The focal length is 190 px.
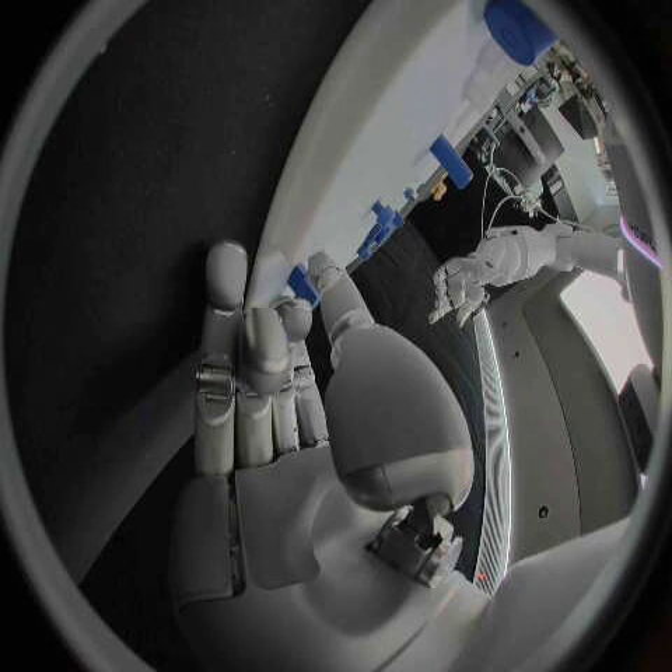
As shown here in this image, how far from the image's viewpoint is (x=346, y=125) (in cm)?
4.1

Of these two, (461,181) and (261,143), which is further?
(461,181)

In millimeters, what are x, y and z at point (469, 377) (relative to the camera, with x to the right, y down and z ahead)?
(1414, 337, 1602)

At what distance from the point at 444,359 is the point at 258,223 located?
160.2 centimetres

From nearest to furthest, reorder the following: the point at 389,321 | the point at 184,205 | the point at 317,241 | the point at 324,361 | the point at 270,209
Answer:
1. the point at 184,205
2. the point at 270,209
3. the point at 317,241
4. the point at 324,361
5. the point at 389,321

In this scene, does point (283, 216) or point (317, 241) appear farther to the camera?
point (317, 241)

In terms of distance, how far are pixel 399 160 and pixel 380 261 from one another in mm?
1297

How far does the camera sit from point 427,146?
0.325 ft

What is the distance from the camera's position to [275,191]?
6.2 centimetres

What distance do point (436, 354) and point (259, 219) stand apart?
1.47 meters

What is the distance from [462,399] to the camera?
1.32 m

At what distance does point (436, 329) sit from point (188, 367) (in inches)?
65.88

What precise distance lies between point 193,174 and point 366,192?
0.08 m

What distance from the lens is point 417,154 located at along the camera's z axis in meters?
0.10

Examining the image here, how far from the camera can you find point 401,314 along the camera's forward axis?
46.40 inches

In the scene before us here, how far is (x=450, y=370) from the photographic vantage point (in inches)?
53.24

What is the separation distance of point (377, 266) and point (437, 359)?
0.70 meters

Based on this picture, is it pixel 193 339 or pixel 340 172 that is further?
pixel 193 339

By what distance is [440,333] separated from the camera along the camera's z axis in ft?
4.87

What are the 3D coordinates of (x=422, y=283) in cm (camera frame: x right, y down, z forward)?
(86.8, -39.7, 164.7)

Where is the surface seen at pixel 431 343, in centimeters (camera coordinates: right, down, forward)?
(76.3, 4.7, 130.6)

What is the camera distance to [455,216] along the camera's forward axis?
233.1cm

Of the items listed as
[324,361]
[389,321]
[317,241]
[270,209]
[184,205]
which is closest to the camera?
[184,205]
